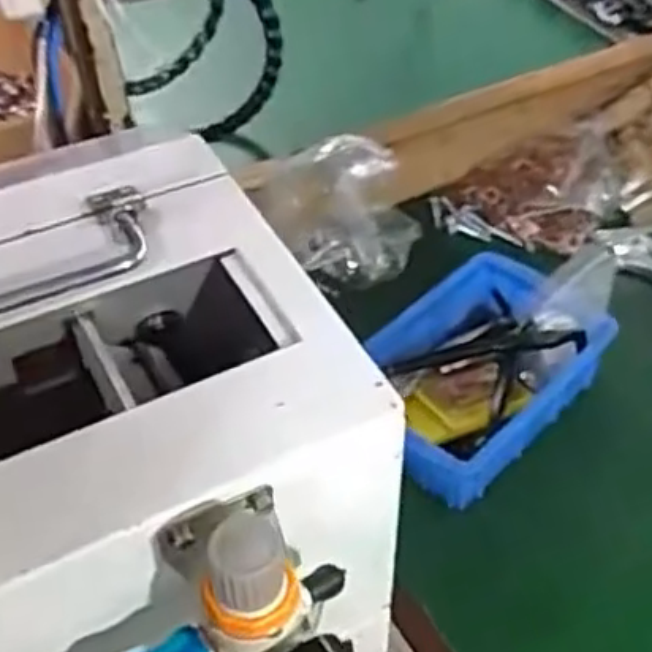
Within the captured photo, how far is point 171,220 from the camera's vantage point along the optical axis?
0.474 meters

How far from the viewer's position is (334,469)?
15.36 inches

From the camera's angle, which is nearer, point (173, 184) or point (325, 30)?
point (173, 184)

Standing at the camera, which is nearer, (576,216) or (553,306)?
(553,306)

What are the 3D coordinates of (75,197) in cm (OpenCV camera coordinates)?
(-12.8, -6.6, 48.4)

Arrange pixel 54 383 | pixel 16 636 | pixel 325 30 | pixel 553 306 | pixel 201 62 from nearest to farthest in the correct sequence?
pixel 16 636 → pixel 54 383 → pixel 553 306 → pixel 201 62 → pixel 325 30

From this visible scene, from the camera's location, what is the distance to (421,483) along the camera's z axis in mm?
644

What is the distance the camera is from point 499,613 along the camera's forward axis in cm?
64.5

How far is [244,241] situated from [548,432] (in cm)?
33.0

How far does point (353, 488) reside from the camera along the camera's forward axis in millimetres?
411

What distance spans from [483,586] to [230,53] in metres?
0.595

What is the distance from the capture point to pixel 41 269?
44.5cm

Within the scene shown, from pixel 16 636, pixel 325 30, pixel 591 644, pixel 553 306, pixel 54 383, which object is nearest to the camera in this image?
pixel 16 636

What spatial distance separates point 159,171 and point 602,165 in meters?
0.520

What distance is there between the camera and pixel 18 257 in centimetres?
45.5

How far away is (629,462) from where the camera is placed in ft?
2.160

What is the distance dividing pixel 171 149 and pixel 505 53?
71.8 centimetres

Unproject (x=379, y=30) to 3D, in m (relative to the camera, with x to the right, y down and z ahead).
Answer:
(0.065, -0.361, 1.125)

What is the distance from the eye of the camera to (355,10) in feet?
3.711

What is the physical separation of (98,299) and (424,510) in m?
0.324

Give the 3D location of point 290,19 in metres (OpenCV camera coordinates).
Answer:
(-0.042, -0.365, 1.104)

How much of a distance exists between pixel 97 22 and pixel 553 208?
1.388 ft
